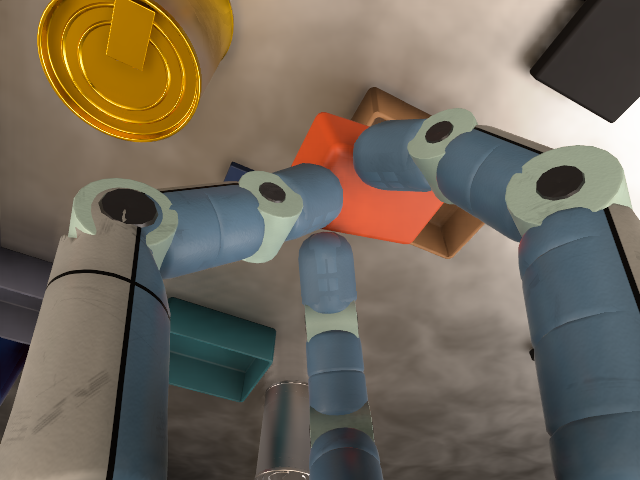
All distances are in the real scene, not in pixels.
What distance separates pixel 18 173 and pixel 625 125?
0.391 meters

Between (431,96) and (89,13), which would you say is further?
(431,96)

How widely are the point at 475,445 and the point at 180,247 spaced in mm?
576

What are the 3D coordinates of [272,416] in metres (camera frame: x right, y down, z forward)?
(-0.047, 0.175, 0.439)

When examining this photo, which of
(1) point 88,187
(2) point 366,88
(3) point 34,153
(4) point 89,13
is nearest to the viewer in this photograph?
(1) point 88,187

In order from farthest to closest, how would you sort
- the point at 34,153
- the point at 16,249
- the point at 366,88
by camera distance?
the point at 16,249, the point at 34,153, the point at 366,88

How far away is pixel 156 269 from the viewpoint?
2.91 inches

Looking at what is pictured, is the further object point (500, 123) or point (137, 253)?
point (500, 123)

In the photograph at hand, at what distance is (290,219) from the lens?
0.101 meters

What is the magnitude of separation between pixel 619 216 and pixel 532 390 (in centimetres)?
46.8

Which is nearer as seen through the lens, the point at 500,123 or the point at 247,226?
the point at 247,226

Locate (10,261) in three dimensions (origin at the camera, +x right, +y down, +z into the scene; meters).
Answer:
(-0.237, 0.016, 0.340)

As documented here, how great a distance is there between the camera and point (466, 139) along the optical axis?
9.3cm

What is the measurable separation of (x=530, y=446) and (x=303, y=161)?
0.563m

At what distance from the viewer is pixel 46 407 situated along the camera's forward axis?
53 millimetres

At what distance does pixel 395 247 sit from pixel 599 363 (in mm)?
285

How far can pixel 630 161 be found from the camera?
0.933ft

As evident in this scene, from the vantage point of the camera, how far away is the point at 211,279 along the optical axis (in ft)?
1.198

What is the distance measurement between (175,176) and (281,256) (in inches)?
3.91

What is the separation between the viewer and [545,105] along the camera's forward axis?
26.1 centimetres

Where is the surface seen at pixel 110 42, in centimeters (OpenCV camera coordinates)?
(-7.9, -7.5, 16.8)

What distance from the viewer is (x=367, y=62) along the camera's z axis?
247mm

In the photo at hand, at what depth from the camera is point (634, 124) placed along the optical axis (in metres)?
0.268
